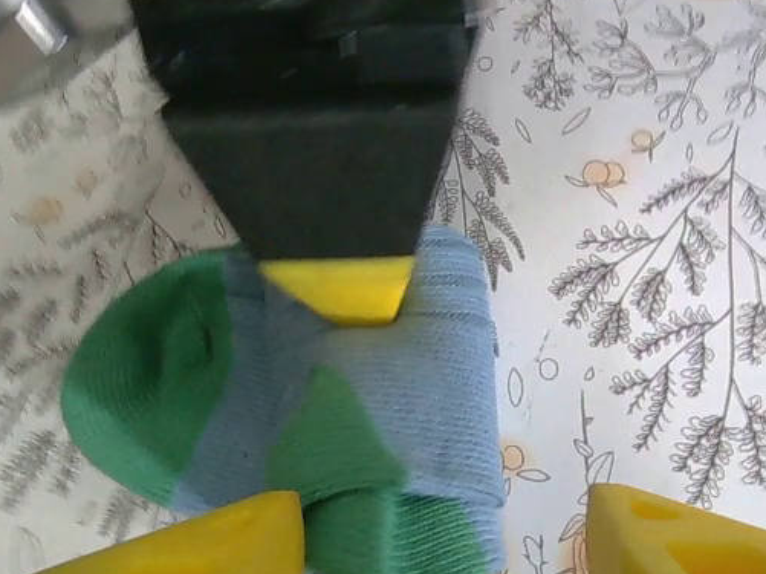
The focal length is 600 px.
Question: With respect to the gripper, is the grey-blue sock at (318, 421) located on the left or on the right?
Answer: left

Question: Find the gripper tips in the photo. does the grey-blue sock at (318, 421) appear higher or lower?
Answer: higher

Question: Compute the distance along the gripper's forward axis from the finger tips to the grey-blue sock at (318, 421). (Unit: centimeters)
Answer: 3.5

